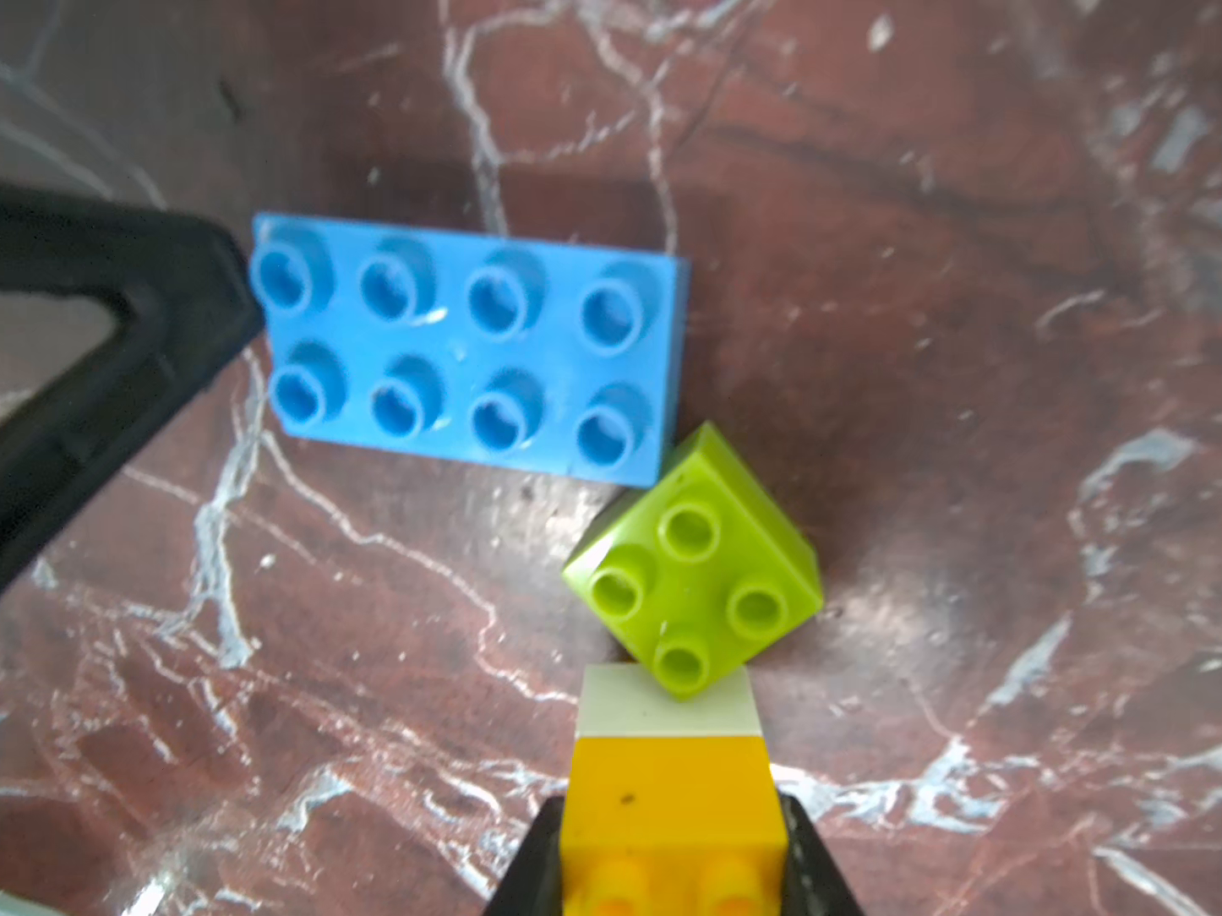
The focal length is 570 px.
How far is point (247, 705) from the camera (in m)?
0.145
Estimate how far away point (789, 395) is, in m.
0.100
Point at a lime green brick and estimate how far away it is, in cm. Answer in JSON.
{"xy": [689, 568], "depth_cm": 9.2}
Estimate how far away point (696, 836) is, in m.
0.079
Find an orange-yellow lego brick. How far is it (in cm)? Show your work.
Location: (672, 821)
Edges: (562, 875), (782, 875)
Size in the image = 782 − 562 = 220 px
Physical size ≈ 3.0 cm
Distance from the camera = focal length × physical size / size in the image = 570 × 3.0 / 220 = 7.8 cm
